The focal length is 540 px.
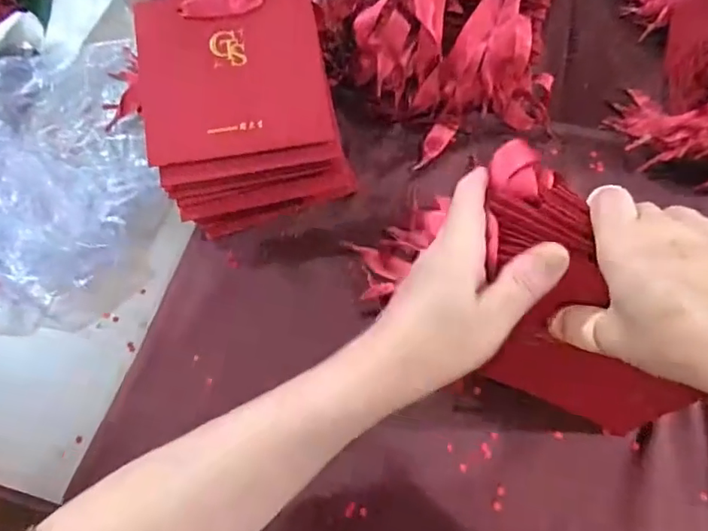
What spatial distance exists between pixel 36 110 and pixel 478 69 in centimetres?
41.0

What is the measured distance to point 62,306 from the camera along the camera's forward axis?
42.5 cm

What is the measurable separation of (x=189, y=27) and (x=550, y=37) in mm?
376

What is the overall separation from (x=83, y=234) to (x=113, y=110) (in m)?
0.151

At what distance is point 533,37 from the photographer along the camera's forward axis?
47.8 cm

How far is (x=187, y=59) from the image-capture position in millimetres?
405

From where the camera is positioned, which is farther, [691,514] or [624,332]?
[691,514]

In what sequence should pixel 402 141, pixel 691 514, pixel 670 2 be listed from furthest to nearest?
pixel 670 2 > pixel 402 141 > pixel 691 514

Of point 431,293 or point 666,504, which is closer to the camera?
point 431,293

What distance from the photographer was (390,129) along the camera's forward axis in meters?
0.511

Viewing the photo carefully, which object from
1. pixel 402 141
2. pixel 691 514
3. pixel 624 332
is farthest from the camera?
pixel 402 141

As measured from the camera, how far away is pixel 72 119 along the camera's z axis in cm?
50.6

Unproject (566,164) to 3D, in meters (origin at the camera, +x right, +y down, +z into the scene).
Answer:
(0.194, -0.093, 0.502)

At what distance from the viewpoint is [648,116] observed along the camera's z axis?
0.504 metres

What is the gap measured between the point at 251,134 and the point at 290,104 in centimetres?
3.7

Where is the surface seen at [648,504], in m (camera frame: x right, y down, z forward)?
(0.197, 0.160, 0.372)

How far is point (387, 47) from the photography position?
1.561 feet

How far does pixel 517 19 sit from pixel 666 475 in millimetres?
367

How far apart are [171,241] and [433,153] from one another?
0.245 meters

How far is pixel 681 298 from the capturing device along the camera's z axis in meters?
0.246

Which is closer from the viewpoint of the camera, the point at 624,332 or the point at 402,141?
the point at 624,332

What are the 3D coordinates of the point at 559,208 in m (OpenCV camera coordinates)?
(0.116, -0.032, 0.310)

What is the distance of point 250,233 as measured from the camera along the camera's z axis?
46.5 cm
